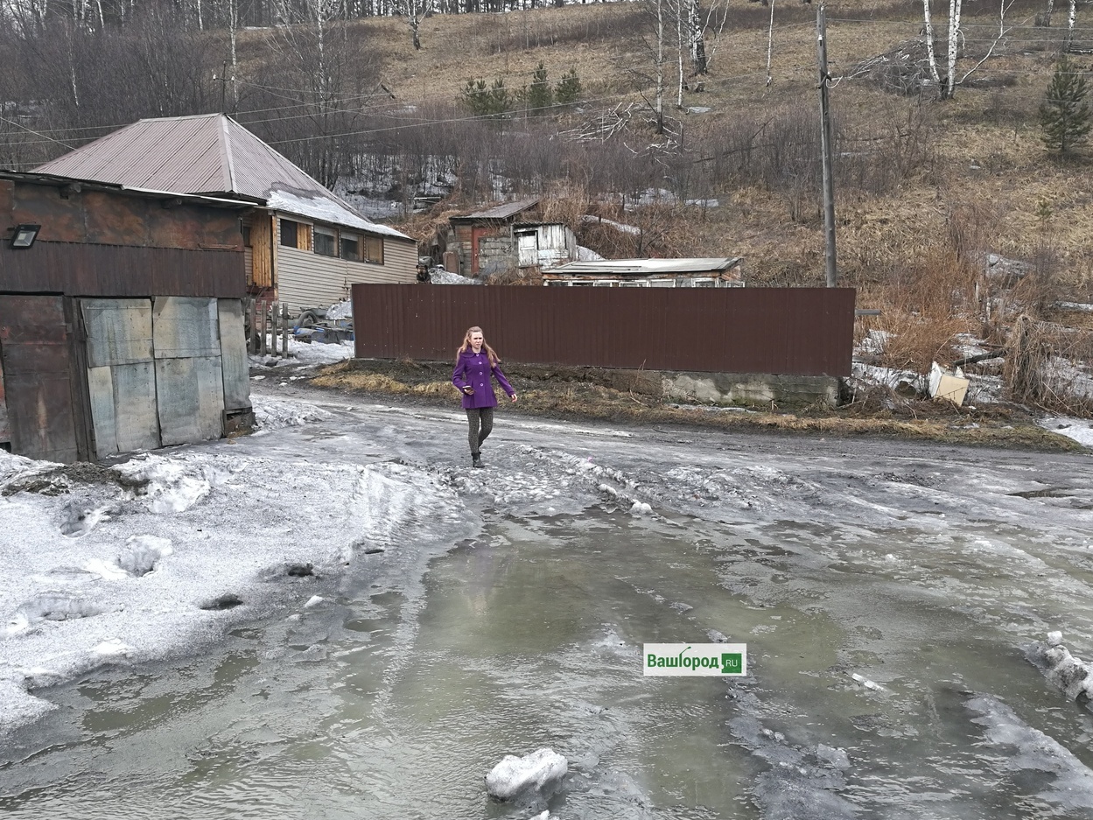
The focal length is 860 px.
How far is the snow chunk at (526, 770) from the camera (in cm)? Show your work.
Endpoints: (485, 785), (564, 757)
Actual size ≈ 38.3 cm
Size in pixels = √((564 − 485)² + (785 − 757)²) = 84 px
Distance = focal length × actual size / size in pixels = 860 × 38.3 / 84 = 392.1 cm
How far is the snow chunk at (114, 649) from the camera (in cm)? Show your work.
Endpoints: (92, 651), (135, 648)
Actual size ≈ 25.9 cm
Size in pixels = √((135 − 92)² + (651 − 648)²) = 43 px
Distance = focal length × actual size / size in pixels = 860 × 25.9 / 43 = 518.0 cm
